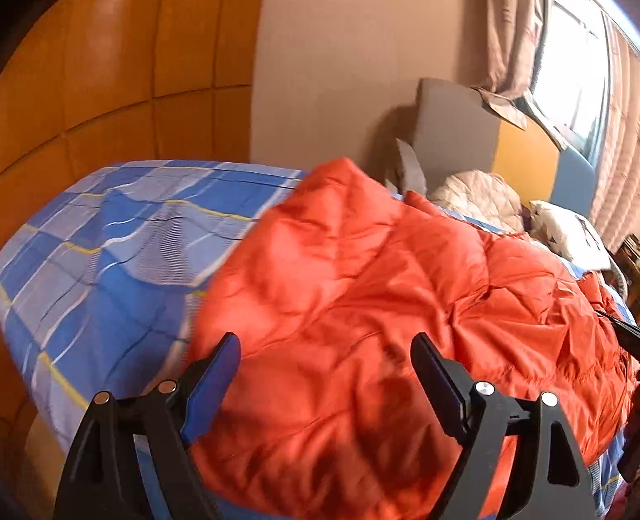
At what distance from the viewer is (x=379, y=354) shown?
0.12 meters

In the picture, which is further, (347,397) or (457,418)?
(347,397)

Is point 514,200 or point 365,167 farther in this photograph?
point 365,167

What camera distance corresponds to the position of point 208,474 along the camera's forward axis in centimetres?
8.4

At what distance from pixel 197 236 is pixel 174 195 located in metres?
0.15

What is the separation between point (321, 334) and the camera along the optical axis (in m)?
0.14

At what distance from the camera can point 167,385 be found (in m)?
0.07

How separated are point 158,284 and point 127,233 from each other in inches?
5.22

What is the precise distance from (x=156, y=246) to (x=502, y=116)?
1.23m

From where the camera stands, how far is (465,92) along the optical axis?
30.09 inches

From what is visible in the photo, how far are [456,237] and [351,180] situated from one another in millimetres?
91

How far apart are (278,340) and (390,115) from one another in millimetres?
1351

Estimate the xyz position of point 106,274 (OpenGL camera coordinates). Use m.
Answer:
(-0.240, -0.013, -0.212)

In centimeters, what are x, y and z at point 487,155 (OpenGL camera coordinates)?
(69.1, 44.0, -82.7)

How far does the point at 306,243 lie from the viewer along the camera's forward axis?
0.16 metres

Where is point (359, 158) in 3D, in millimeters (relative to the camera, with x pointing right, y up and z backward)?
(217, 570, -1345)

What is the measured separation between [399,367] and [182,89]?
1.19 meters

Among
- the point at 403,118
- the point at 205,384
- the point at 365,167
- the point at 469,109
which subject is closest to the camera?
the point at 205,384

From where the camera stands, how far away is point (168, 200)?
35.9cm

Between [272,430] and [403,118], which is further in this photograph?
[403,118]

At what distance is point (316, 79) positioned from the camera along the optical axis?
1.12 m

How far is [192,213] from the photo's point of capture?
33.4 cm

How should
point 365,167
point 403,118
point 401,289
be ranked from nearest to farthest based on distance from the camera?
point 401,289
point 403,118
point 365,167
